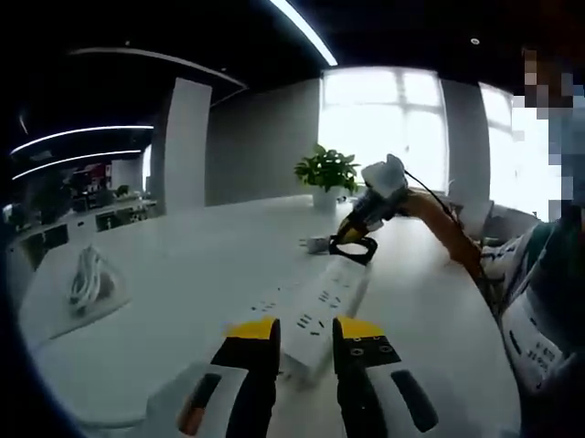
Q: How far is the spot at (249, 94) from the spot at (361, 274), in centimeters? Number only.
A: 345.6
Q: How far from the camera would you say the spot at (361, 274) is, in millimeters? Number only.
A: 293
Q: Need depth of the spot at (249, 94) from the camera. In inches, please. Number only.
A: 103.8
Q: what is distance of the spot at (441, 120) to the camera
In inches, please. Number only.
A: 60.0
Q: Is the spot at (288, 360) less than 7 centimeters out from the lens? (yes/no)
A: no
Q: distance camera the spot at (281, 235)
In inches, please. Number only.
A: 19.9
